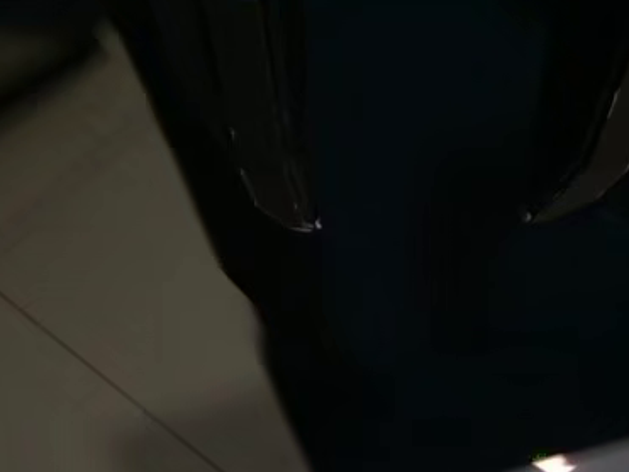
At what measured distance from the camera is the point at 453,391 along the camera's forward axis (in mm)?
852

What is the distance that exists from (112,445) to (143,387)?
0.343 ft

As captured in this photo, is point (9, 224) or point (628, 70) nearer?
point (628, 70)

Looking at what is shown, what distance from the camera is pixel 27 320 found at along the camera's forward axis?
82.1cm

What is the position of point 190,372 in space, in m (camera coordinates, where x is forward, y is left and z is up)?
(0.833, 0.153, -0.170)

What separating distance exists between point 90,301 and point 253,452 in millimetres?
291

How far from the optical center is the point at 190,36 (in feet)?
0.248

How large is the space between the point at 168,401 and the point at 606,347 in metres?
0.564

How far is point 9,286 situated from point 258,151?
807 millimetres

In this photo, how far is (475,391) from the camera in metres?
0.854

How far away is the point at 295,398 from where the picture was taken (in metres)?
0.849

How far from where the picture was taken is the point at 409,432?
0.880m

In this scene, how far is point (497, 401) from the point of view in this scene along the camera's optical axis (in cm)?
86.3

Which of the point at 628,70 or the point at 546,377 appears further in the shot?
the point at 546,377

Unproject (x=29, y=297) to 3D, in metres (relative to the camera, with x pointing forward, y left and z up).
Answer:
(0.813, 0.336, -0.075)

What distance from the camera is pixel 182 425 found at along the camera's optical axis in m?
0.866

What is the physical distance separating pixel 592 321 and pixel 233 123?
816mm

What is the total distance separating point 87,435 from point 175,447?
113 mm

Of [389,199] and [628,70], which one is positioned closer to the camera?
[628,70]

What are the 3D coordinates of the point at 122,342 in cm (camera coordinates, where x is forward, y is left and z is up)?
(82.0, 23.1, -12.9)

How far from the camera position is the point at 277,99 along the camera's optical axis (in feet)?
0.266
